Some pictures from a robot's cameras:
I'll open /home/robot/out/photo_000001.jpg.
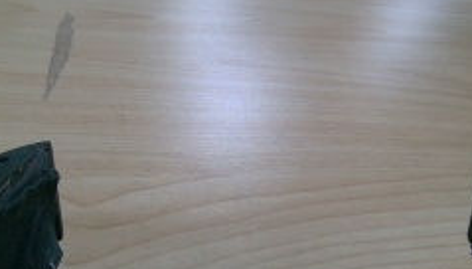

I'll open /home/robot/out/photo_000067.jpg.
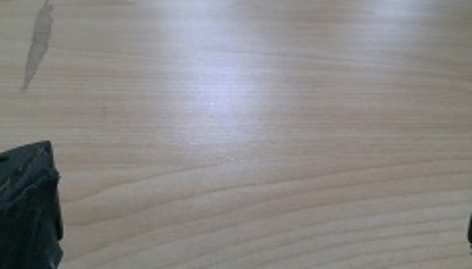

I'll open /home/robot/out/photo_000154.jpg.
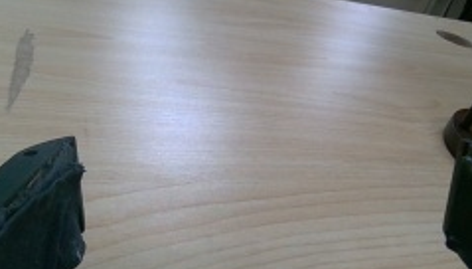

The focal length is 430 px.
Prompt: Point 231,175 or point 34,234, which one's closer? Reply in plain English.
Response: Measured from the camera, the closer of point 34,234 and point 231,175 is point 34,234.

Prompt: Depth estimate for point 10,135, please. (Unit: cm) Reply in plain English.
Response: The estimated depth of point 10,135 from the camera is 18.7cm.

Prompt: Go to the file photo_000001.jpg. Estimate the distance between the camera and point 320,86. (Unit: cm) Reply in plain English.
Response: The image puts point 320,86 at a depth of 25.4cm.

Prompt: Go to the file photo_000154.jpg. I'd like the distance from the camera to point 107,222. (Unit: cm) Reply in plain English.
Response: The distance between the lens and point 107,222 is 16.1cm.

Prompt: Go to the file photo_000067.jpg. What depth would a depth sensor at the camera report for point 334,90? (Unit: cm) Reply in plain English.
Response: The distance from the camera to point 334,90 is 23.7cm.

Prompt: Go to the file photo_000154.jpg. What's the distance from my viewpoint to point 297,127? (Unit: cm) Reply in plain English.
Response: Point 297,127 is at a depth of 25.8cm.

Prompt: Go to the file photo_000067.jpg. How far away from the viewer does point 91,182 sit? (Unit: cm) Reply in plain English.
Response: Point 91,182 has a depth from the camera of 15.8cm.

